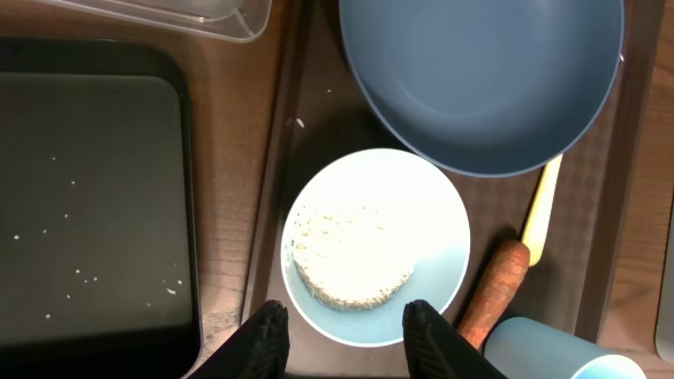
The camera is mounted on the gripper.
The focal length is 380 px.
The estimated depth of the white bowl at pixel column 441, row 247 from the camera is 9.9 inches.
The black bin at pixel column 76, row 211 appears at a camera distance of 8.8 inches.
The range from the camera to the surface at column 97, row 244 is 8.9 inches.
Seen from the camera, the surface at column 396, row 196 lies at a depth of 10.1 inches.
